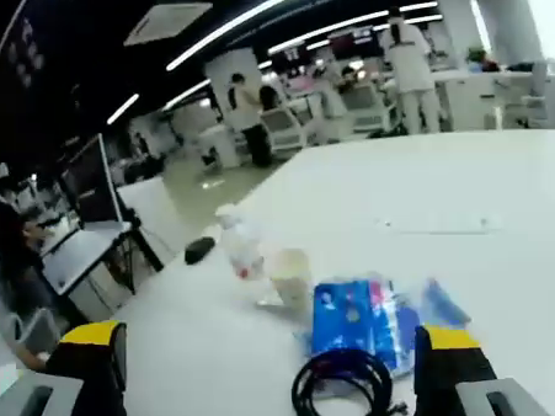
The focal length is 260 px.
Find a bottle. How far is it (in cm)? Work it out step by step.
Position in the image: (240, 241)
Edge pixels: (222, 207), (258, 278)
Apparent span = √((258 − 222)² + (278 − 207)²) = 80 px
True span ≈ 11.9 cm
Distance from the camera = focal length × true span / apparent span = 260 × 11.9 / 80 = 38.7 cm
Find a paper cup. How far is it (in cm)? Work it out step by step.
Position in the image: (289, 266)
Edge pixels: (275, 286), (310, 280)
Apparent span = √((310 − 275)² + (286 − 280)²) = 36 px
True span ≈ 5.0 cm
Distance from the camera = focal length × true span / apparent span = 260 × 5.0 / 36 = 36.1 cm
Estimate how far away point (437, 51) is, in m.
3.694
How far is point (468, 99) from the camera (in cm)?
205.0
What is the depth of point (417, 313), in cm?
27.5
